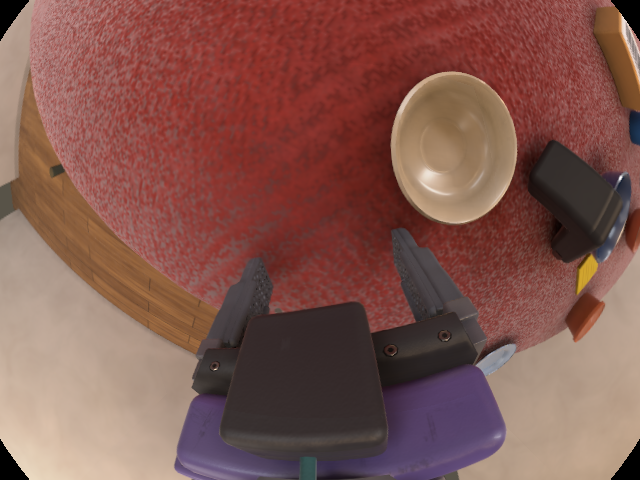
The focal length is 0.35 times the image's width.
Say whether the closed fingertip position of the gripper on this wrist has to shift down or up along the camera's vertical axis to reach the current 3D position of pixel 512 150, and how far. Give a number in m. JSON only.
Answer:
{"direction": "up", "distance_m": 0.070}

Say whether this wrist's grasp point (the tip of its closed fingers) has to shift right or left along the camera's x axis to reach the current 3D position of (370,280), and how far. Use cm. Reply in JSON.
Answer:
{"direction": "right", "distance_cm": 3.6}

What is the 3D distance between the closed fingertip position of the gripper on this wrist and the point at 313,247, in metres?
0.017

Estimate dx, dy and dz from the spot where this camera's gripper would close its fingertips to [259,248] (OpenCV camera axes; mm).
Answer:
(-52, -8, 10)

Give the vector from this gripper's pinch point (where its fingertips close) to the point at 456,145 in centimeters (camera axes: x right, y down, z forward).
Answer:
(8.5, -7.7, -3.5)

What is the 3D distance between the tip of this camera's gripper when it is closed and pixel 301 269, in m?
0.029

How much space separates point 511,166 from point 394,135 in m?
0.085

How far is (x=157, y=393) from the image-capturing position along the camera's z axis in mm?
1055

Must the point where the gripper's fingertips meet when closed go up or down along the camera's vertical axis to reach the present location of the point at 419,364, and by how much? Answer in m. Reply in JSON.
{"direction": "down", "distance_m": 0.021}

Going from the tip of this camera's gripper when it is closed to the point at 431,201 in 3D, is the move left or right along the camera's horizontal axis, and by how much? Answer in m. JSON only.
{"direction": "right", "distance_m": 0.064}

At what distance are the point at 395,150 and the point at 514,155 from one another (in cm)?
8.5

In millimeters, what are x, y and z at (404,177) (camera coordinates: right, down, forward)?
(46, -34, 116)

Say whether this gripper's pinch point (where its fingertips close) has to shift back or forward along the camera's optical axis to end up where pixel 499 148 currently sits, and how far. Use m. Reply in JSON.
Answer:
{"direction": "back", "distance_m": 0.050}

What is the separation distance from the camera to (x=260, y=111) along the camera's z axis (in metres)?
0.122

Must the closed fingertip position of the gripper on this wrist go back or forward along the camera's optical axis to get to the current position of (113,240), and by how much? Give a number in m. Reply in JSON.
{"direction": "forward", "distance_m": 0.855}

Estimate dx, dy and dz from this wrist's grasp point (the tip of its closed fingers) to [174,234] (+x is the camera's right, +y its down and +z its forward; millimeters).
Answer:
(-127, -19, 5)

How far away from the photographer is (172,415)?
3.272 feet

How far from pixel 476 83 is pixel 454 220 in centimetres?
8.3

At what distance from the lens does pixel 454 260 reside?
0.173 m

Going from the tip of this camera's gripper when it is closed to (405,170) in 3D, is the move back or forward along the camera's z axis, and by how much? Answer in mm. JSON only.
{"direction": "back", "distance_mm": 32}
